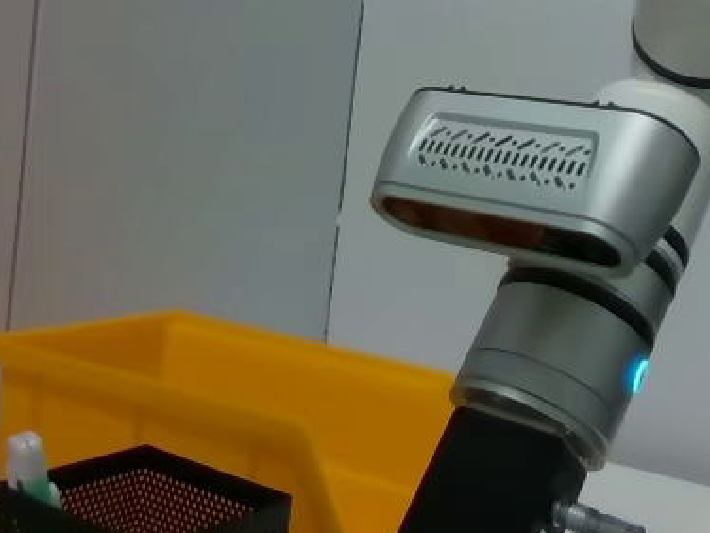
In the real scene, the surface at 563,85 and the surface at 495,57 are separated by 6.1 cm, point to point.
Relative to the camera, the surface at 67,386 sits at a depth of 52.2 cm.
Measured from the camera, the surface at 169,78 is 75.0 cm away.
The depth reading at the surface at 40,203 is 66.1 cm.
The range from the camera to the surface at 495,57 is 94.5 cm.
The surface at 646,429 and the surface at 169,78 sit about 47.1 cm from each other.
